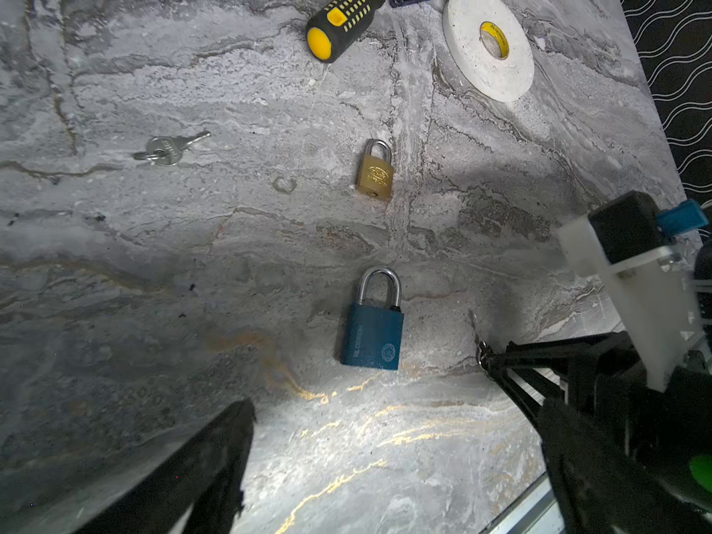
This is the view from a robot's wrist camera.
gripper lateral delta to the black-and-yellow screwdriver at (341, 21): 35 millimeters to the left.
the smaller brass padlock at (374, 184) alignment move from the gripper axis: 14 millimeters to the left and 32 millimeters up.
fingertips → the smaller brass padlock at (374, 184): 151 millimeters.
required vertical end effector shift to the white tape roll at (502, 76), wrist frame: 99 millimeters up.
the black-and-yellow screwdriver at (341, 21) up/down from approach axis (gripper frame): 127 millimeters up.
